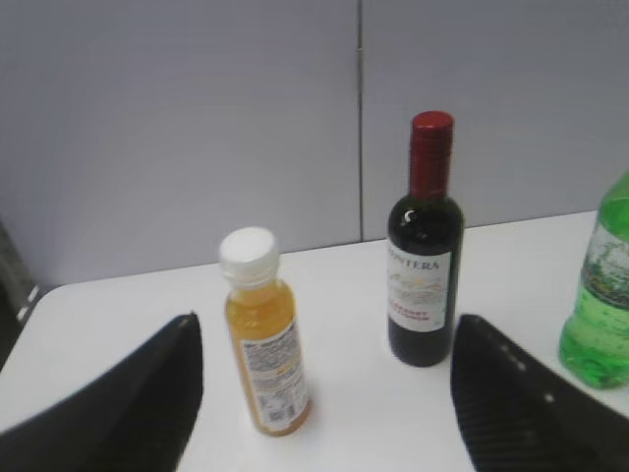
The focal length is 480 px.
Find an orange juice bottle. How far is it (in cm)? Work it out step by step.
Location: (260, 305)
Edges: (231, 336), (296, 326)
Span in pixels = √((296 − 231)² + (336 − 326)²) = 66 px
Real span ≈ 4.4 cm
Distance from the camera = focal length × real span / span in pixels = 480 × 4.4 / 66 = 32.0 cm
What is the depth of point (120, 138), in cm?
48.6
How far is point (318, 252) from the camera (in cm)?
57.0
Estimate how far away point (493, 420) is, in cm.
9.5
